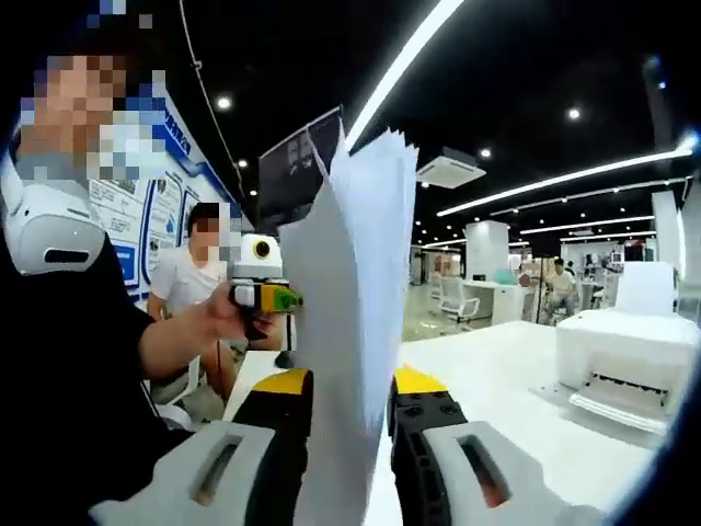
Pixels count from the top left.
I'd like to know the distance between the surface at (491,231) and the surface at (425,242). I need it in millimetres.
About 1881 millimetres, straight-line.
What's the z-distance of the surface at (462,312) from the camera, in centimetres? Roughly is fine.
Maybe 293 centimetres.
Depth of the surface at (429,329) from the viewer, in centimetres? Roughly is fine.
352 centimetres from the camera.
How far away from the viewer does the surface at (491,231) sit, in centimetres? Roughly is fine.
Around 519 centimetres.
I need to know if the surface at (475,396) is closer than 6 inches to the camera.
no
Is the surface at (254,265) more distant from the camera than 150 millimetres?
yes
